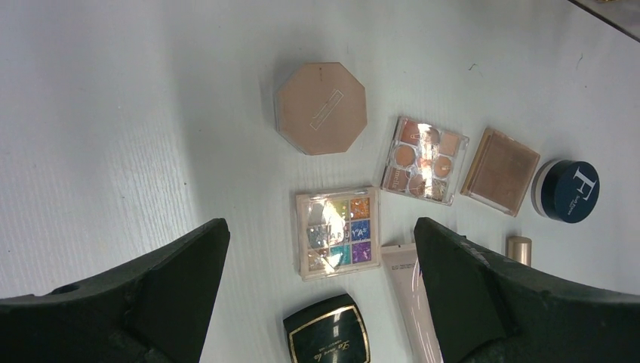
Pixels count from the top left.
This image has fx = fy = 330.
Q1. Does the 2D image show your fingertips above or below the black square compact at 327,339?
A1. above

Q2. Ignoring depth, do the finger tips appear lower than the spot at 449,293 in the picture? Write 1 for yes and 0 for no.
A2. 0

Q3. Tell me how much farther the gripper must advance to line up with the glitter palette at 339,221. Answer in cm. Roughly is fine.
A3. 7 centimetres

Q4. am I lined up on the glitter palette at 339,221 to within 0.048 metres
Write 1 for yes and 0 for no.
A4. 0

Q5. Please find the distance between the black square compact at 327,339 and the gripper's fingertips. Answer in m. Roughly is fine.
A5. 0.16 metres

